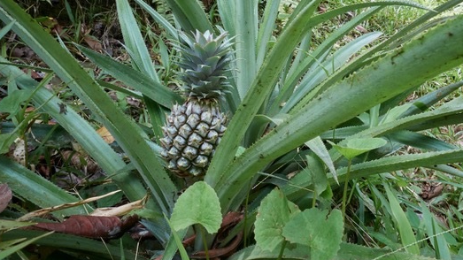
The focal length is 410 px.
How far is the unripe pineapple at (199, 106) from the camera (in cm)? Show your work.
Edge pixels: (212, 32), (185, 177)
Real size ~ 35.8 cm
Size in the image = sqrt((212 - 185)**2 + (177 - 32)**2) = 147 px
Distance = focal length * real size / size in the image = 410 * 35.8 / 147 = 99.9 cm
